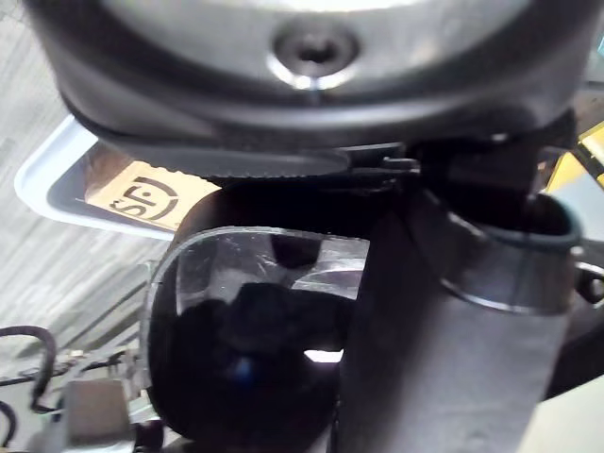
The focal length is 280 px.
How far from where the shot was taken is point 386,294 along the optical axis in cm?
6.0

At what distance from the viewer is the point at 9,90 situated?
2.035 ft

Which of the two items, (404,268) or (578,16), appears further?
(404,268)

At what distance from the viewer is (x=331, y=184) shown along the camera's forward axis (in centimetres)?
10.4

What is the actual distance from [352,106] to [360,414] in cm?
6.7

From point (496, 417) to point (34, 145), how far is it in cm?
111.4

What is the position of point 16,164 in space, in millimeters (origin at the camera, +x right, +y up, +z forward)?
(-854, 221, 788)

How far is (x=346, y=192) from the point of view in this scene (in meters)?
0.107

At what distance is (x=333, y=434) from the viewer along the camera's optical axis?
0.315 ft

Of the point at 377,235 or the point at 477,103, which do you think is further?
the point at 377,235

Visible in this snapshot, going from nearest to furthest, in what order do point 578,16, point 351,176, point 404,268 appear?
1. point 578,16
2. point 404,268
3. point 351,176

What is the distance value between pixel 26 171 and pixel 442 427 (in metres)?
0.388

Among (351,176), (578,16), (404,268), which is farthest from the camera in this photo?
(351,176)

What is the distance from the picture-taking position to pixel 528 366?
44mm

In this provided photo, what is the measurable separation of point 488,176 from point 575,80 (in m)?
0.018

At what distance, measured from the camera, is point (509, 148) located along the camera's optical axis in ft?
0.165

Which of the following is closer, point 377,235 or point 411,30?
point 411,30

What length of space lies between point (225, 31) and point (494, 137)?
0.047 metres

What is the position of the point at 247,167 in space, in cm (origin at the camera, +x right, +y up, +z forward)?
(-1.5, 1.7, 6.3)

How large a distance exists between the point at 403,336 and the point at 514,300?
0.80 inches

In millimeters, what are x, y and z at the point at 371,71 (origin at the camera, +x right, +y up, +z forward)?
(9, 26, 43)

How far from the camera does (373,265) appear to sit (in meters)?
0.068

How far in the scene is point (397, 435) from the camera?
5.7 centimetres
